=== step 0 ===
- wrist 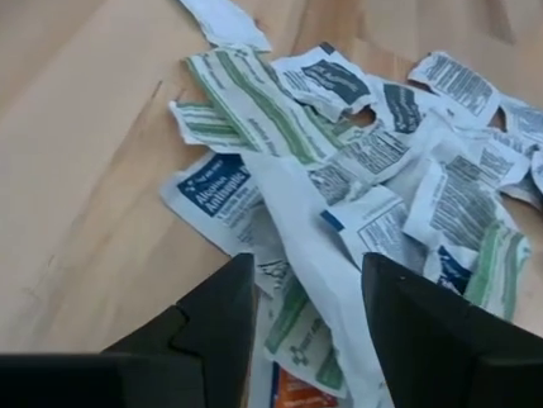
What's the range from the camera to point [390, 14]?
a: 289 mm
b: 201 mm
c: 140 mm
a
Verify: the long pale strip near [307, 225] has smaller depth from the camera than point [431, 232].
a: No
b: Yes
b
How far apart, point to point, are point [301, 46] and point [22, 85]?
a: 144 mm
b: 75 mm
a
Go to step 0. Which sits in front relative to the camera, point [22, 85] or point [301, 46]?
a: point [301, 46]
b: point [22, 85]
b
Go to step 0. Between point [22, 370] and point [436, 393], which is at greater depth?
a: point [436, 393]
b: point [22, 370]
a
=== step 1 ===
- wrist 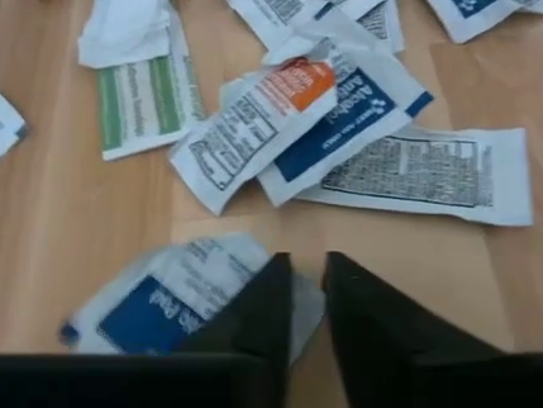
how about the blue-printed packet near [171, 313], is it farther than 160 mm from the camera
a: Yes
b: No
b
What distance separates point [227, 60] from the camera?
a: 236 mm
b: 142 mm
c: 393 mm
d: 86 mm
b
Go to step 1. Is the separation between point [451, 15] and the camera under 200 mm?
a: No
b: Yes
b
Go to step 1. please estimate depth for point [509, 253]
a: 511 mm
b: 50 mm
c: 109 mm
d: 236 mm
c
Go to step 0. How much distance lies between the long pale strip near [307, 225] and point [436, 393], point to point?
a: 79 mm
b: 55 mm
a
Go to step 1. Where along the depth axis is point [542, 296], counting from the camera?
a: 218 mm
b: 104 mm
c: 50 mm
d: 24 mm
b
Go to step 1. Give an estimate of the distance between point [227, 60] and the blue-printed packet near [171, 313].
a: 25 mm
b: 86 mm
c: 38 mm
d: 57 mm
b
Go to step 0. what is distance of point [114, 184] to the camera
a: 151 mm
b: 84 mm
a
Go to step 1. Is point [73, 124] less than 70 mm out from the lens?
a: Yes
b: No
b
